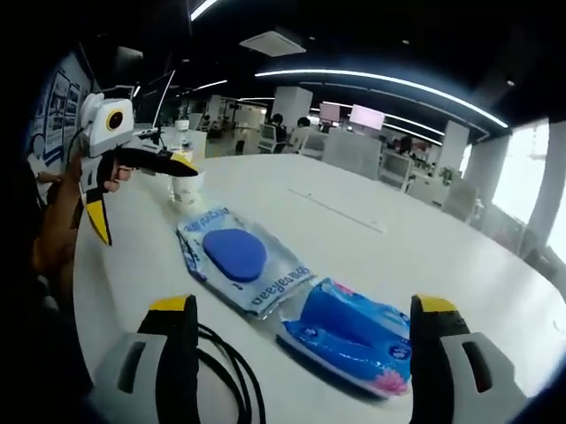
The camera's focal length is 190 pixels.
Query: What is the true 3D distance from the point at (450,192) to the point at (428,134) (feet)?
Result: 10.8 ft
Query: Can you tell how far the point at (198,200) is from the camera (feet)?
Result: 1.1 ft
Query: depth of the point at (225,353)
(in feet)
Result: 0.4 ft
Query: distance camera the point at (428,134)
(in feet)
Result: 13.0 ft
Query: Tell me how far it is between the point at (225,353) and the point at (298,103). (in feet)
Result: 19.2 ft
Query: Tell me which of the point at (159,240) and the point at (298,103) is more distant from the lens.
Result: The point at (298,103)
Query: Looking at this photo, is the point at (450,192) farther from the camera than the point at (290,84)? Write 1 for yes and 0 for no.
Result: 0
